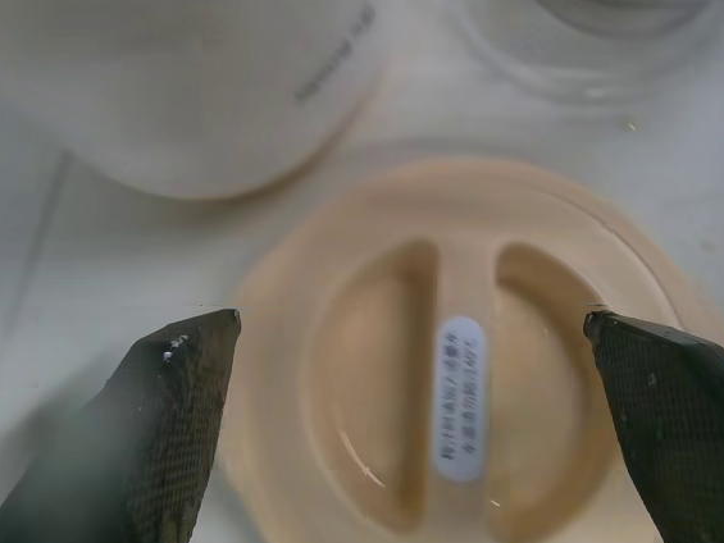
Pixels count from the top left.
Compute the norm of the vector from point column 542, row 145 to the small white sticker at column 463, row 397. Give it in cm. Digits only.
Answer:
8.8
What depth does the camera see point column 438, row 374 at? Give it in cm. Digits only.
Answer:
12.4
What's the distance from my viewpoint to the small white sticker at column 463, row 397? Give it in cm. Digits only.
Answer:
12.2
At what distance from the camera does point column 397, row 372 appear? Give it in cm. Digits only.
Answer:
13.6
